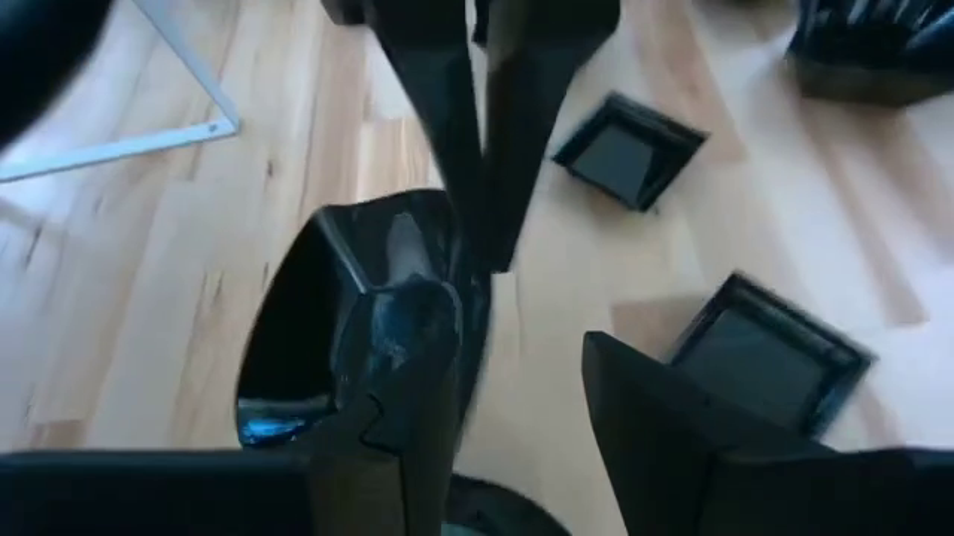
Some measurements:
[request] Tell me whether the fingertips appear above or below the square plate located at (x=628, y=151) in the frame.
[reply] below
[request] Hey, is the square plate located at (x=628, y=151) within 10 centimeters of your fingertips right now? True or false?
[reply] false
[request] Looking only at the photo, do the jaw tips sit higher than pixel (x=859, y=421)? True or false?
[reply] true
